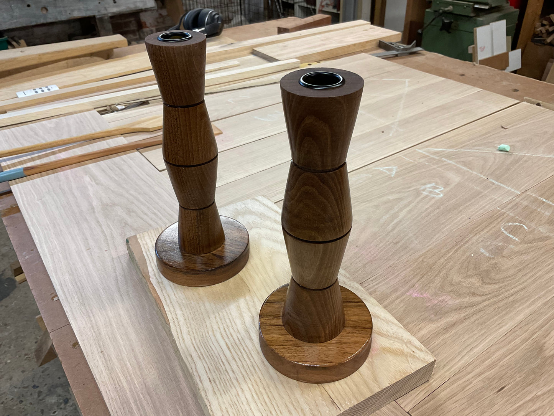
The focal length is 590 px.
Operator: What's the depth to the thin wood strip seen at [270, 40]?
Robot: roughly 1.455 meters
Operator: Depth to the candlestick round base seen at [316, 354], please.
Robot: roughly 0.510 meters
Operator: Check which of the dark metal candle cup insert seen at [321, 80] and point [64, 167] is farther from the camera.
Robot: point [64, 167]
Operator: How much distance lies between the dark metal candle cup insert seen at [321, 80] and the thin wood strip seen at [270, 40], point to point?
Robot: roughly 1.066 meters
